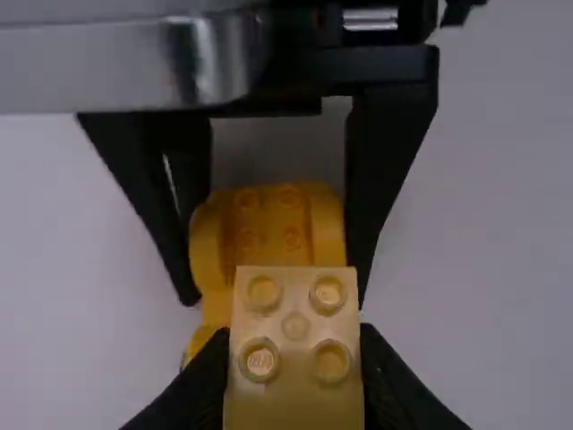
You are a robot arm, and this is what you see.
Straight-line distance, point column 169, row 138 to the pale yellow block located at column 295, row 393: 8.7 cm.
Point column 169, row 138 is farther from the camera than point column 193, row 381 by 5.2 cm.
The distance between the camera and the pale yellow block located at column 295, row 393 comes out to 7.9 cm.
The distance separating point column 268, row 222 and point column 209, row 356 is roughly 6.0 cm.
Measured in 3D, the distance from point column 446, row 162 to point column 193, row 381 is 14.8 cm.
